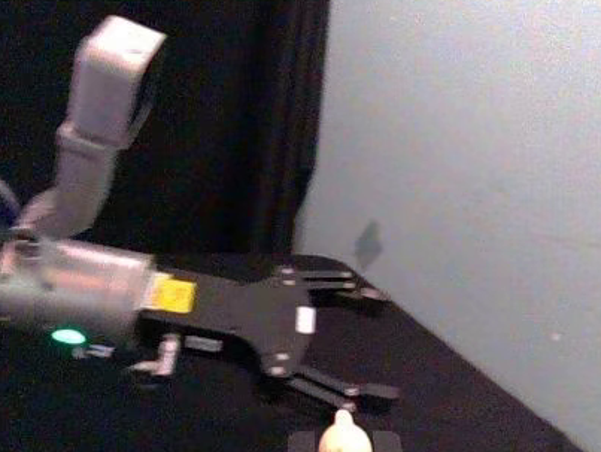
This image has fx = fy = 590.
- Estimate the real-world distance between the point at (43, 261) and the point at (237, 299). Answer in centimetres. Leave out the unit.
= 10.6
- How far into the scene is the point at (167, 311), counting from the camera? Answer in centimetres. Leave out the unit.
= 32.4
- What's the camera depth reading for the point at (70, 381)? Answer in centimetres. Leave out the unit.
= 49.1
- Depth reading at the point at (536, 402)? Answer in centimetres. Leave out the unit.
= 53.5
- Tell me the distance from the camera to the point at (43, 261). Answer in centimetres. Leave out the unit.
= 31.0
